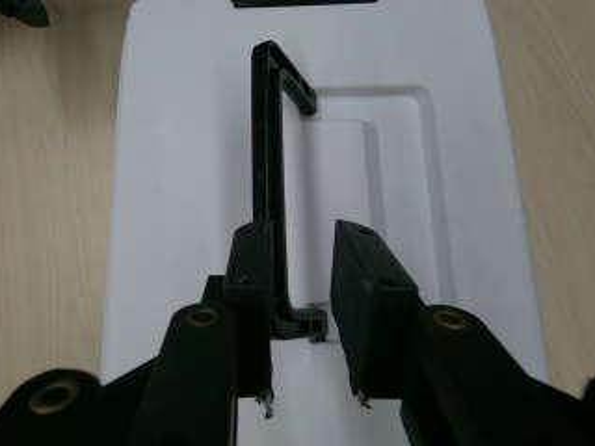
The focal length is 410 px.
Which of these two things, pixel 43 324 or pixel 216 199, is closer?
pixel 216 199

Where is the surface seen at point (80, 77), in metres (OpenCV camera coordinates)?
(-0.191, -0.129, 0.339)

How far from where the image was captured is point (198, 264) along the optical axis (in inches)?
6.27

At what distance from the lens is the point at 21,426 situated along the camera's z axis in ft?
0.158

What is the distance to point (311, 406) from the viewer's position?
144 millimetres

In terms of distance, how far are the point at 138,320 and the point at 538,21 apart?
16.01 inches

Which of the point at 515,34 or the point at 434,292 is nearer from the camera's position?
the point at 434,292

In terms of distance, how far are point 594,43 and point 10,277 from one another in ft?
1.708

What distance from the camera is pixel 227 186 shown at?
167 mm

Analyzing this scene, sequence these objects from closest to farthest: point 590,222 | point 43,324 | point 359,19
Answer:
point 359,19, point 43,324, point 590,222

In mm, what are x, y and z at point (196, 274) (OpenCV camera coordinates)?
(-41, 20, 158)

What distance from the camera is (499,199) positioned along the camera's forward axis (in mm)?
171

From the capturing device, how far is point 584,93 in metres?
0.355

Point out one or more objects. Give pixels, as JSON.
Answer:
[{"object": "handle", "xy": [268, 168]}]

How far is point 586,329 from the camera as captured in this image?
315 mm

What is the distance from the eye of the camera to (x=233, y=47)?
7.13 inches

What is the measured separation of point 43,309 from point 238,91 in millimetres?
242

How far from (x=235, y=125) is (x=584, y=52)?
13.61 inches
